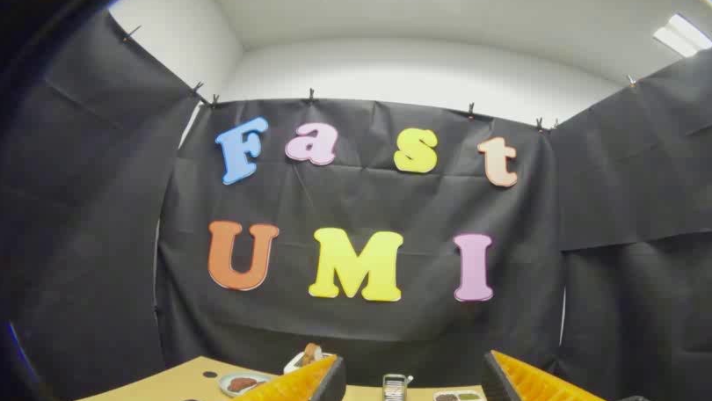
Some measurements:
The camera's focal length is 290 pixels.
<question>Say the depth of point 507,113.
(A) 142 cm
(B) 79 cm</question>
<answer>(A) 142 cm</answer>
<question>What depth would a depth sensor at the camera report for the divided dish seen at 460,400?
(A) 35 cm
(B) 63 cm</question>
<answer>(B) 63 cm</answer>
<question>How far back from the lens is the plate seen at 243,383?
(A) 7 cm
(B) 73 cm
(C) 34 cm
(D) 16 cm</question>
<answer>(B) 73 cm</answer>
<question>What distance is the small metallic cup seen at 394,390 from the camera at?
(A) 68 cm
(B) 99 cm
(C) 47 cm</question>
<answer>(A) 68 cm</answer>
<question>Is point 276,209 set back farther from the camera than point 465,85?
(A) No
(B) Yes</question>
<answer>(A) No</answer>
